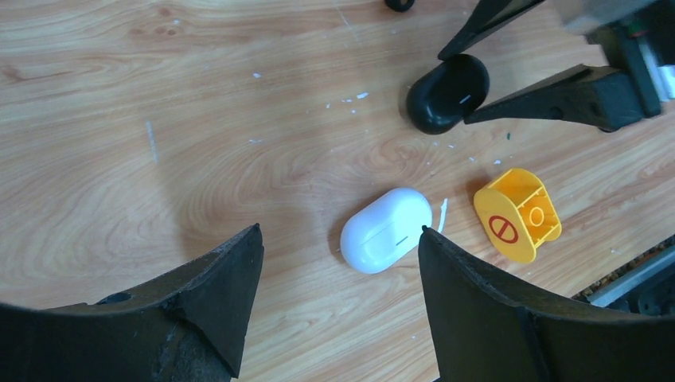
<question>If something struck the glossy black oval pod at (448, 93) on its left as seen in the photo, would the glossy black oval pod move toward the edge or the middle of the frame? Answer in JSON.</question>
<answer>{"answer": "the edge"}</answer>
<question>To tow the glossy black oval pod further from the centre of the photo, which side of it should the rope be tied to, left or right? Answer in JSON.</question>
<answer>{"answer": "right"}</answer>
